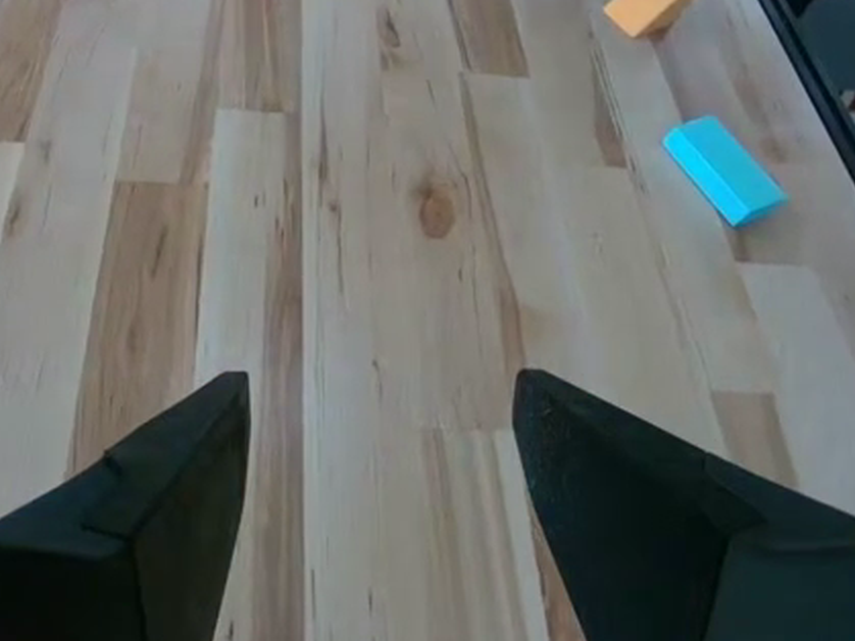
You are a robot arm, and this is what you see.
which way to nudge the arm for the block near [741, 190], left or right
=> Right
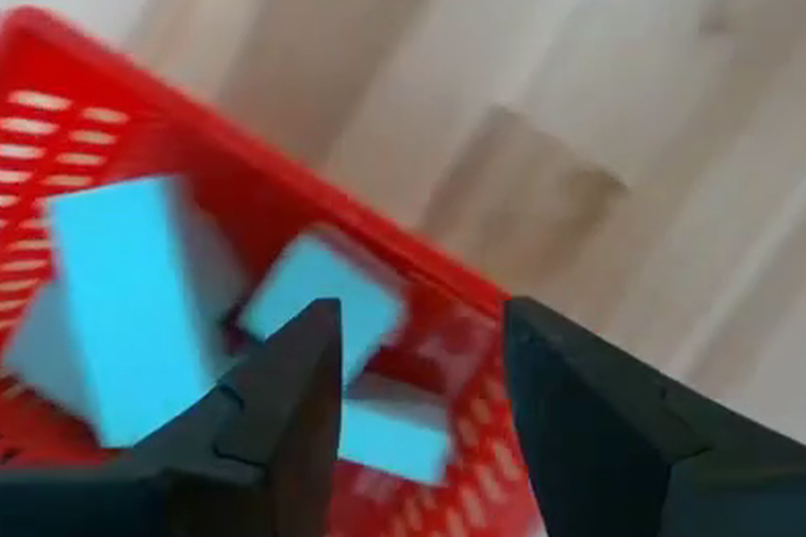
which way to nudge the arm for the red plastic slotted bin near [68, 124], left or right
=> Left
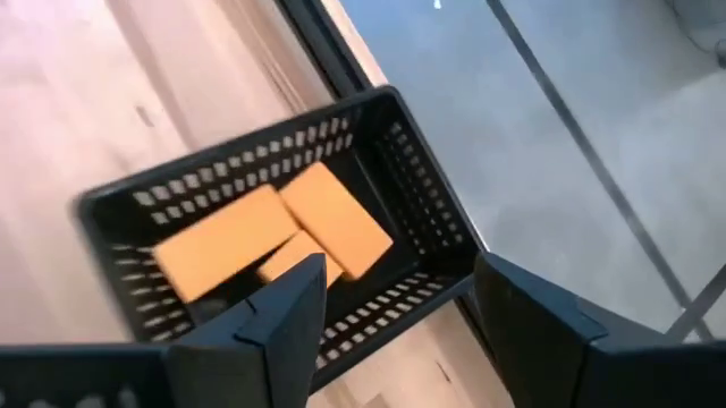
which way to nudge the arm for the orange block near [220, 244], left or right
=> Left
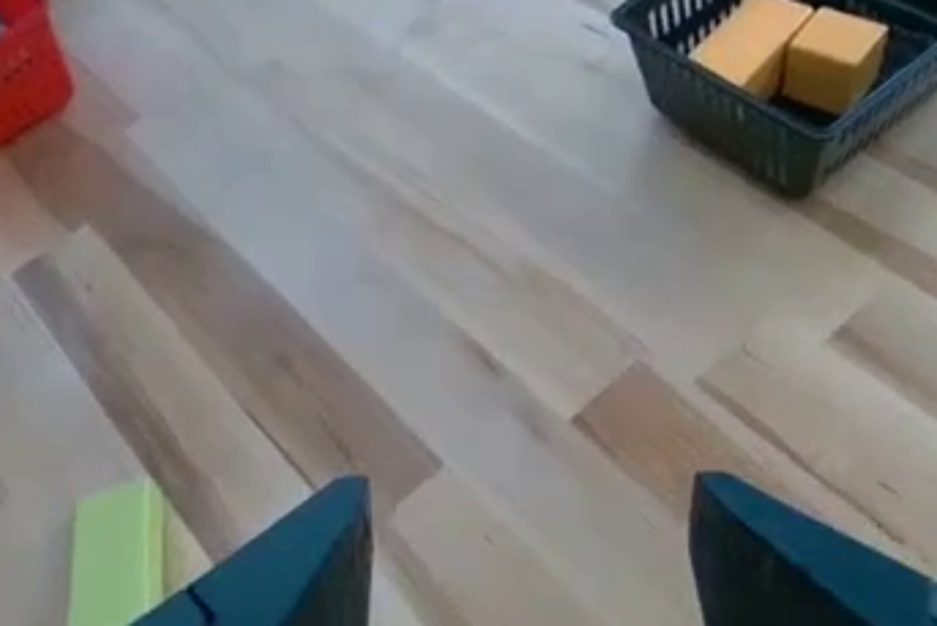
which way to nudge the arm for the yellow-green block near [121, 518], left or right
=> Left
